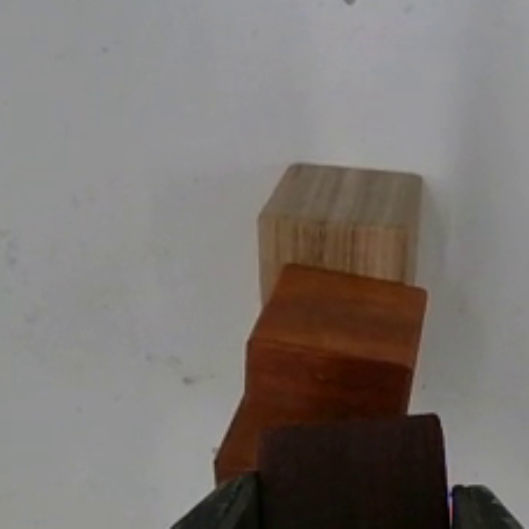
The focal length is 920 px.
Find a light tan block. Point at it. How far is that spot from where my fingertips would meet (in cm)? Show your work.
Where the fingertips would meet: pixel (355, 502), depth ≈ 14.9 cm
Light tan block: pixel (339, 217), depth ≈ 17.8 cm
Forward = object depth - fingertip depth = 17.8 - 14.9 = 2.9 cm
Right of the fingertips ≈ -0.4 cm
Down from the fingertips ≈ -5.2 cm
Straight-line distance = √(forward² + right² + down²) = √(2.9² + (-0.4)² + (-5.2)²) = 6.0 cm
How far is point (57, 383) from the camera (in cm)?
24.3
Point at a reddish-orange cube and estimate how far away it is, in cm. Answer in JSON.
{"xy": [334, 343], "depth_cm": 15.8}
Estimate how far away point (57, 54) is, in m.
0.192
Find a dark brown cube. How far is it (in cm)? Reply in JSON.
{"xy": [357, 511], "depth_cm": 14.8}
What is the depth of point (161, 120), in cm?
19.8
